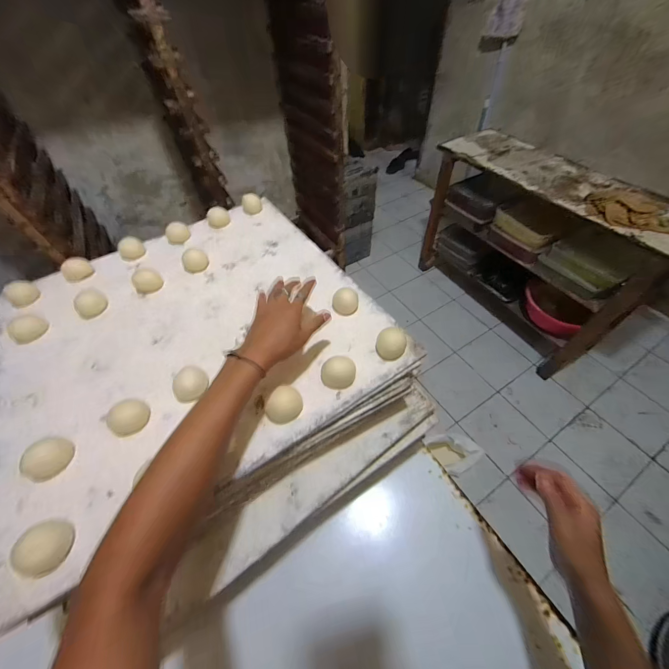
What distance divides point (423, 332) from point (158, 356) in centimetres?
162.0

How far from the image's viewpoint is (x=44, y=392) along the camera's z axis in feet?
1.414

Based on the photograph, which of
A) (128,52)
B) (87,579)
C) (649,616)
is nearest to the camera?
(87,579)

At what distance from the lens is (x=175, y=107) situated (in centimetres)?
100.0

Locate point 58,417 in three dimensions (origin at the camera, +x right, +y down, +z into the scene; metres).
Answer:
(-0.378, 0.113, 0.399)

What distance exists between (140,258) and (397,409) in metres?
0.614

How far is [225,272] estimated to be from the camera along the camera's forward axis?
0.580 meters

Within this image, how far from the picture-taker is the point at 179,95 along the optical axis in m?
0.986

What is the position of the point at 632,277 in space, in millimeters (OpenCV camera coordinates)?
(1075, -206, 1054)

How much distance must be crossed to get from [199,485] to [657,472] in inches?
72.05

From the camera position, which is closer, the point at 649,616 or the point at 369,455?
the point at 369,455

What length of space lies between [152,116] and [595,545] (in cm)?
209.9

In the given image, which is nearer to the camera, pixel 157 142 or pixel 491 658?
pixel 491 658

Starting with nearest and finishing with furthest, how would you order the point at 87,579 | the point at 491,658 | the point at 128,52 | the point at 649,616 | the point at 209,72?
the point at 87,579
the point at 491,658
the point at 649,616
the point at 128,52
the point at 209,72

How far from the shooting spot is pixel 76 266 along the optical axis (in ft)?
1.892

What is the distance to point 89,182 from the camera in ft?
4.886

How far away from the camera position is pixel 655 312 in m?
1.678

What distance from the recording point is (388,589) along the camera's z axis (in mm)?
534

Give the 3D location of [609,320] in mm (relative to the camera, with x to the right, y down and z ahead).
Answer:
(1142, -56, 1211)

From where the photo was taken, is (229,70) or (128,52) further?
(229,70)

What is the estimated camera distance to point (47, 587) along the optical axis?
294mm

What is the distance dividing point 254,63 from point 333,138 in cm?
59.2

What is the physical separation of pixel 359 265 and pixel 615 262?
1394mm
